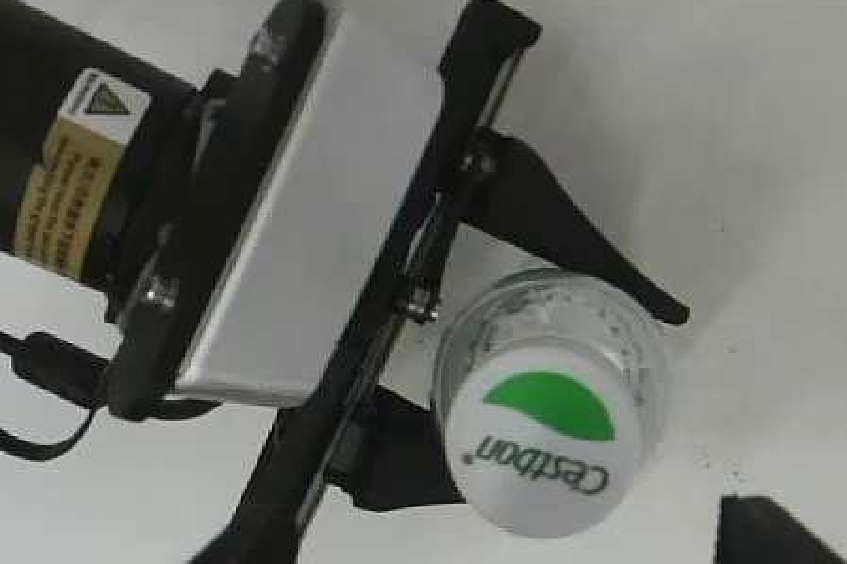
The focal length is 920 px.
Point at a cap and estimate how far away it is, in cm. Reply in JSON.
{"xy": [549, 447], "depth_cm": 14.7}
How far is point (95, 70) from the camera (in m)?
0.21
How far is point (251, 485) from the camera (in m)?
0.25
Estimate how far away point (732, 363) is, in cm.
31.7
